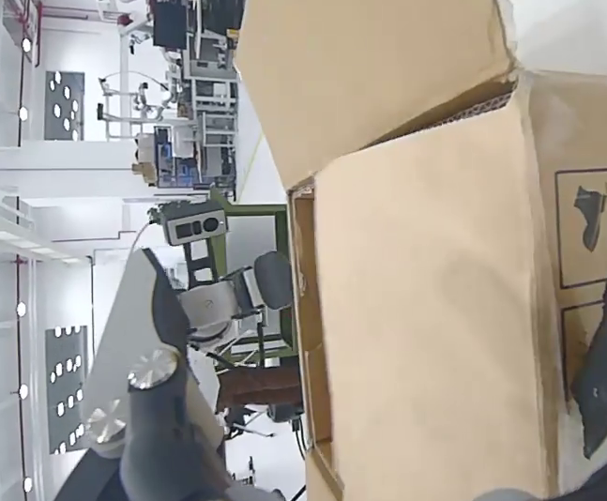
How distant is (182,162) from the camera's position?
5727mm

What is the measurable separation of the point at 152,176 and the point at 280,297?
5619 mm

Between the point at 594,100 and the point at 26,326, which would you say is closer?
the point at 594,100

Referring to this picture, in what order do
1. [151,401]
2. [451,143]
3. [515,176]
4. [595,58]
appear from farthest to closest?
[595,58], [451,143], [515,176], [151,401]

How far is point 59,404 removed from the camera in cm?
669.9

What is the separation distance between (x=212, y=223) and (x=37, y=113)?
7.233m

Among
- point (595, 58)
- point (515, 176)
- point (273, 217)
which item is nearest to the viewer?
point (515, 176)

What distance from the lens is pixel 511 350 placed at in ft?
0.381

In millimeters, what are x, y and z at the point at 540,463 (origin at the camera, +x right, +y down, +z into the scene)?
(62, 58, 109)

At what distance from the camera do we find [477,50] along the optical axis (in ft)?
0.388

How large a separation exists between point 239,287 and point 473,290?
1.244 feet

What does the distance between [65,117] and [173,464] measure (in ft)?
24.351

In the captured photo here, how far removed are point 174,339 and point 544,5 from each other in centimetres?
32.7

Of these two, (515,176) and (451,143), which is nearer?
(515,176)

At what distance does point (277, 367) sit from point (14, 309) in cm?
541.6

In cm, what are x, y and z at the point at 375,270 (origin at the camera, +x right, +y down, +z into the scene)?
(3.0, 0.9, 18.6)

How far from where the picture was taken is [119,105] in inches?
243.26

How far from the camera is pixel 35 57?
21.692 ft

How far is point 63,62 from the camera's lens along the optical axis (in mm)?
6549

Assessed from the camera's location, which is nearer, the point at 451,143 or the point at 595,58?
the point at 451,143

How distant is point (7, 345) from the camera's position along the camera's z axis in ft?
22.272

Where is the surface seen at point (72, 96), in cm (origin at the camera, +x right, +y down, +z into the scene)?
(-308.2, -208.3, 652.2)

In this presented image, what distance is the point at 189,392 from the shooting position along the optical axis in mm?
90
